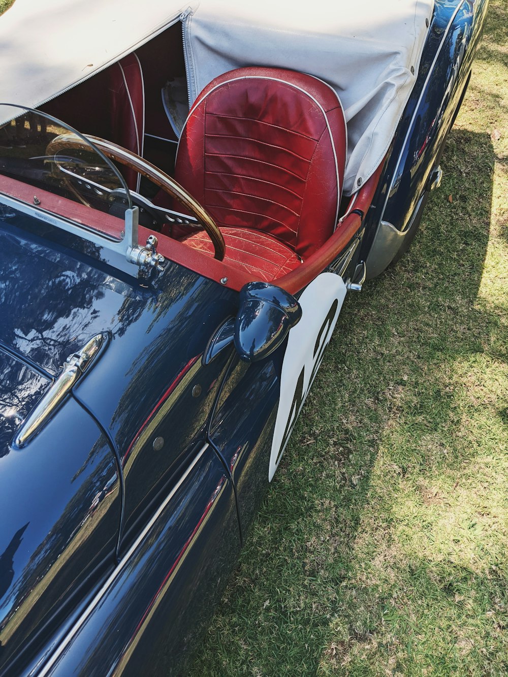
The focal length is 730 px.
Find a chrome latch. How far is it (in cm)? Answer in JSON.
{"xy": [60, 389], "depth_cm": 123.1}
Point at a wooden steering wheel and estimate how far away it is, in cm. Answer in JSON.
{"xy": [146, 172], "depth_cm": 135.0}
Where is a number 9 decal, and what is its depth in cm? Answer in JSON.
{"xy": [305, 354], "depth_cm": 159.2}
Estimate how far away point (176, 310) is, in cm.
134.6
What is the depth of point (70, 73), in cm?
156.1
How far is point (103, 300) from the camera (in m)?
1.317
